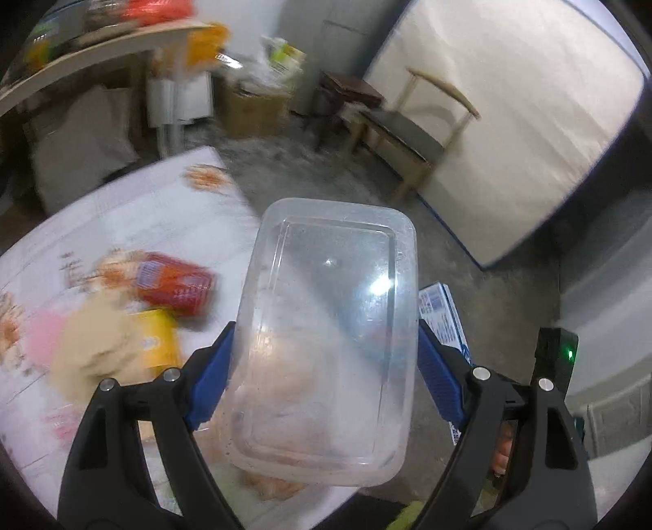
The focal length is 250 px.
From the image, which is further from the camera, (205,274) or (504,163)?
(504,163)

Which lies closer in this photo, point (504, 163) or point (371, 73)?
point (504, 163)

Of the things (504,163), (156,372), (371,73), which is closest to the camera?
(156,372)

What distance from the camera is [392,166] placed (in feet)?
5.018

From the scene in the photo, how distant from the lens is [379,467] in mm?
69

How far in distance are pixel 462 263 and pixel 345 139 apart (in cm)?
112.8

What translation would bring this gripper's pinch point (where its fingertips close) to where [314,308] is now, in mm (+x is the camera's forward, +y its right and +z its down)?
(-32, -5, -16)

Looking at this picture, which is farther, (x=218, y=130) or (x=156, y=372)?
(x=218, y=130)

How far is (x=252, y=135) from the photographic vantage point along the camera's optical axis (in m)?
1.266

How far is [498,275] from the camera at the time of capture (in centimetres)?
140.5

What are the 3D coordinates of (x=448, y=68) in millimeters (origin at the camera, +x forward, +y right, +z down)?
(1013, 706, -1118)

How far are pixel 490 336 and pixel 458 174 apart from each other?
0.927 meters

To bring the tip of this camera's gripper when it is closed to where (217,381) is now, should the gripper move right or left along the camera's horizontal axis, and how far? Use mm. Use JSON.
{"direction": "left", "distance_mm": 41}

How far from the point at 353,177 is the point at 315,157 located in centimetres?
24.8

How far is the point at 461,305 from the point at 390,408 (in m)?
1.249

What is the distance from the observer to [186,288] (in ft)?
0.764

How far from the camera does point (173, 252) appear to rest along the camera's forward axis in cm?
30.5

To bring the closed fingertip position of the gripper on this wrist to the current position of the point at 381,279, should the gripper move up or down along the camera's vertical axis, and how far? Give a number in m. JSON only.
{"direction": "up", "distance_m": 0.027}

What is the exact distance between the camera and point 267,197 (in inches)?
42.37

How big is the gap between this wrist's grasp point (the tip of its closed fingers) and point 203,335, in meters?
0.209

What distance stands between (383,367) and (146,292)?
0.851ft

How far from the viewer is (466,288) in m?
1.212

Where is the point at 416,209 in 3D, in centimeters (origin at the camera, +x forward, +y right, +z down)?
(142.2, 53.8, -30.3)

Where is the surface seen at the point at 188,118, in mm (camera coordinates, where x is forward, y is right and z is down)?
(1113, -804, -821)

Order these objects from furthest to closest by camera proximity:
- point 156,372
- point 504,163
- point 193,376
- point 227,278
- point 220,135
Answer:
point 220,135
point 504,163
point 227,278
point 156,372
point 193,376

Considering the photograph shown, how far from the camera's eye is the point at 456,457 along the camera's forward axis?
0.131 feet

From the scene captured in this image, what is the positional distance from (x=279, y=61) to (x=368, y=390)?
1.824 metres
